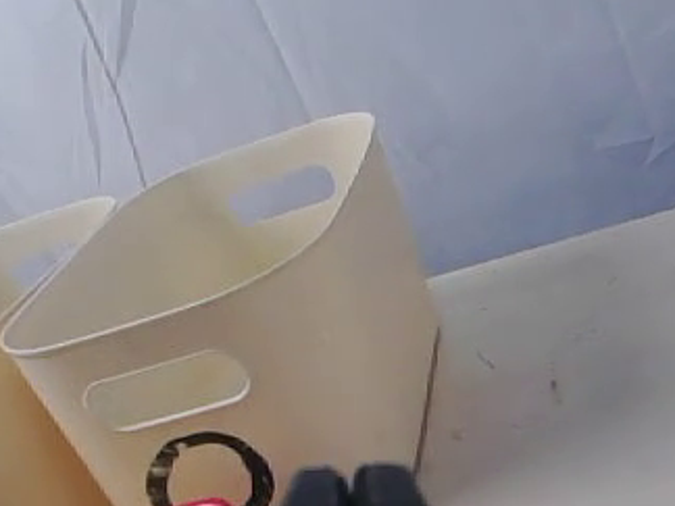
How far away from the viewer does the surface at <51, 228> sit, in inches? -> It's about 29 in away.
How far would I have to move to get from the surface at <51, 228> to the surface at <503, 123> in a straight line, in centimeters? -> It comes to 36 cm.
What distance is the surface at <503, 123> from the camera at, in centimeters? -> Its depth is about 83 cm.
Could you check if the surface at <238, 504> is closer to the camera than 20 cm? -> Nope
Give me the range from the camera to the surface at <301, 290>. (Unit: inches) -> Close to 18 in.
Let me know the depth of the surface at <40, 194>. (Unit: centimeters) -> Estimated at 96 cm.
